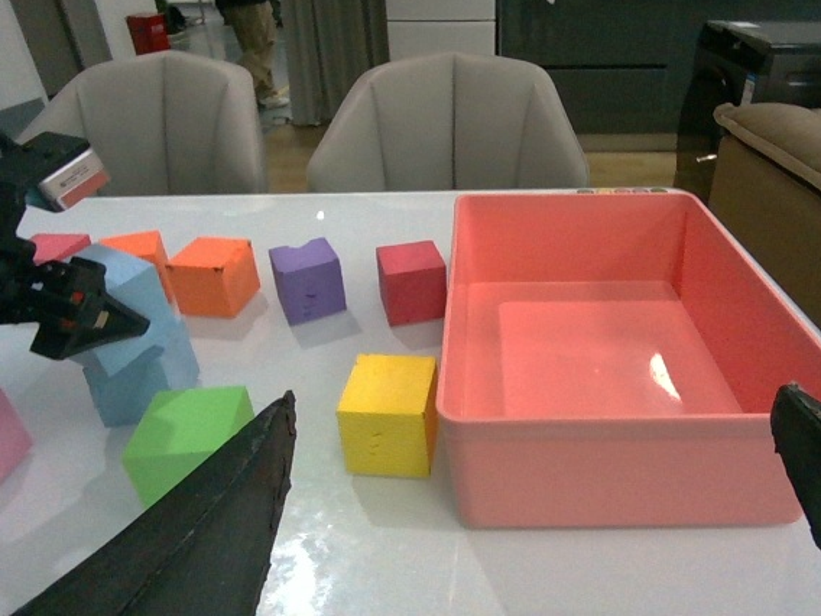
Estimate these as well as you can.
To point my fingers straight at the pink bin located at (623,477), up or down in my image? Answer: down
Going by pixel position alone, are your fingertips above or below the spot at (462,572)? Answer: above
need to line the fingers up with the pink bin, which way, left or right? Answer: right
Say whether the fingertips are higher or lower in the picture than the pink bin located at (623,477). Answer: higher
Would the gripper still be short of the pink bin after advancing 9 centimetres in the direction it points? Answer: yes
